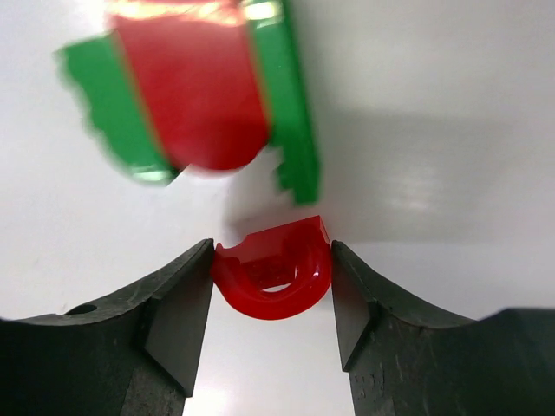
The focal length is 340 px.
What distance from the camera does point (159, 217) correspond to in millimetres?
164

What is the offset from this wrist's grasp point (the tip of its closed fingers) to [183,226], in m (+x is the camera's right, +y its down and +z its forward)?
(-0.043, -0.009, 0.016)

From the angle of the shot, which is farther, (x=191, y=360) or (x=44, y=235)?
(x=44, y=235)

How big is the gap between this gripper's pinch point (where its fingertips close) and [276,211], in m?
0.02

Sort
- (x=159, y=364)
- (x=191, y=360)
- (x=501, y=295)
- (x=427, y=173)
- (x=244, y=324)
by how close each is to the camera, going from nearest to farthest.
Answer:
(x=159, y=364)
(x=191, y=360)
(x=427, y=173)
(x=501, y=295)
(x=244, y=324)

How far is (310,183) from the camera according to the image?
4.42 inches

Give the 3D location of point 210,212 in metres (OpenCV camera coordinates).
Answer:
(-0.035, 0.003, 0.159)

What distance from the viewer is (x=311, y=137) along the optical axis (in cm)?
10.8

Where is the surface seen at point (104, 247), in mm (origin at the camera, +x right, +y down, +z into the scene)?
(-95, 22, 178)

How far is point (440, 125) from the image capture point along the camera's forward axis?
0.13 m

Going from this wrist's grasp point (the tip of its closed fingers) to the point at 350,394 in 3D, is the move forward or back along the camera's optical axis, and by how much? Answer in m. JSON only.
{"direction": "back", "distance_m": 0.047}

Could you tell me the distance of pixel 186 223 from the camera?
16.4 centimetres

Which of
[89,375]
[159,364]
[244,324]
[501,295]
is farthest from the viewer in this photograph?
[244,324]

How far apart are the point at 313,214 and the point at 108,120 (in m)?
0.09

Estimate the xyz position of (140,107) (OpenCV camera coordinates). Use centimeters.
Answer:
(-4.5, -3.0, 10.5)

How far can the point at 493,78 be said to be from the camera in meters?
0.12

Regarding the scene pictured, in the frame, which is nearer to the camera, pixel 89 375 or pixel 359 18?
pixel 89 375

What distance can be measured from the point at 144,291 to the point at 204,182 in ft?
0.23

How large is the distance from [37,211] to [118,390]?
14.4 centimetres

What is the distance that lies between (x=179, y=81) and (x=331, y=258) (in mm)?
88

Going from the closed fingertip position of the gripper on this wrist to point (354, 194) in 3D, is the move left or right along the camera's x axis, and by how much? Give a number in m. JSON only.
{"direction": "right", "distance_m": 0.035}

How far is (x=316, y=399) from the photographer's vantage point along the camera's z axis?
0.22 m

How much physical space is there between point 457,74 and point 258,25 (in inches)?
2.87

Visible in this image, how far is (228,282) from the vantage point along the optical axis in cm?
13.0

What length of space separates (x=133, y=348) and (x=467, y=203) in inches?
5.22

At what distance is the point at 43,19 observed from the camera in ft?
0.41

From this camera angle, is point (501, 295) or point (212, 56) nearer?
point (212, 56)
